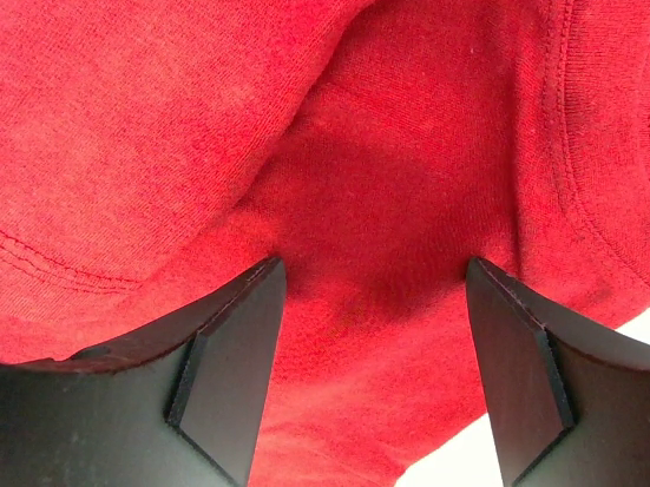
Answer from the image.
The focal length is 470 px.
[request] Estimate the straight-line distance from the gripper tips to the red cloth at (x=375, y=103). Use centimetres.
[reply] 5.3cm
